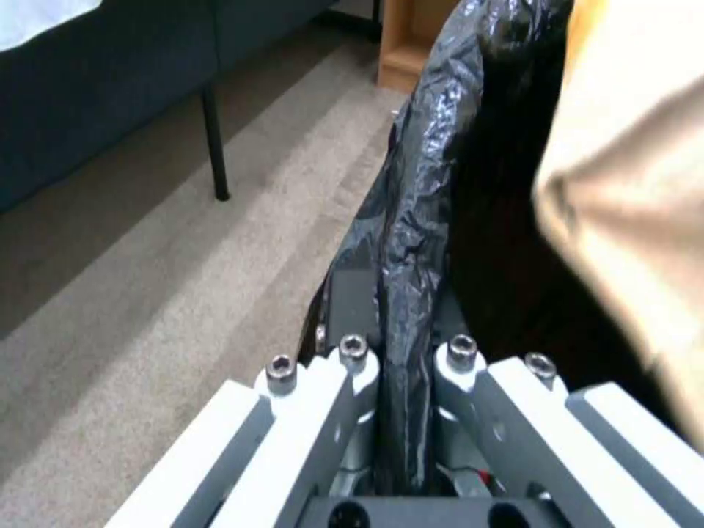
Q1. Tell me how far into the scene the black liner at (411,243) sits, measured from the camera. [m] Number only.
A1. 0.109

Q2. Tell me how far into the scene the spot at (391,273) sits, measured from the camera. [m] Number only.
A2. 0.107

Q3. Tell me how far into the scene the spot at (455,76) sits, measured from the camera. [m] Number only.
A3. 0.124

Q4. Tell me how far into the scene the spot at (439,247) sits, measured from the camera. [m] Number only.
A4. 0.110

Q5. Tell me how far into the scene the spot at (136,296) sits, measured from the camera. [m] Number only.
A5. 0.562

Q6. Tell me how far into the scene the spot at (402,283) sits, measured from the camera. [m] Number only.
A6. 0.105

